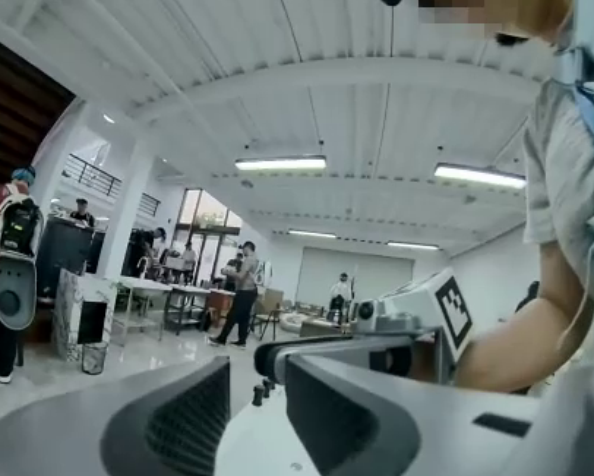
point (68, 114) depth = 1.7m
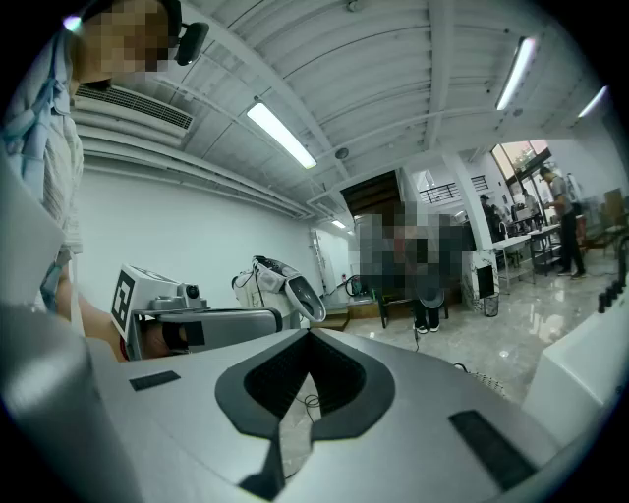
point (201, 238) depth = 1.6m
